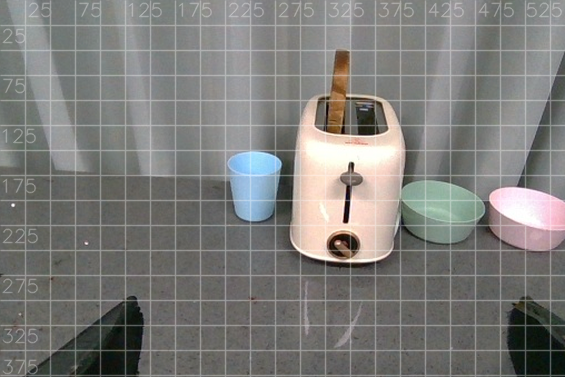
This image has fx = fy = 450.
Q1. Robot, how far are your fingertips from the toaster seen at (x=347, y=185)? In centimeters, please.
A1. Roughly 37.8 cm.

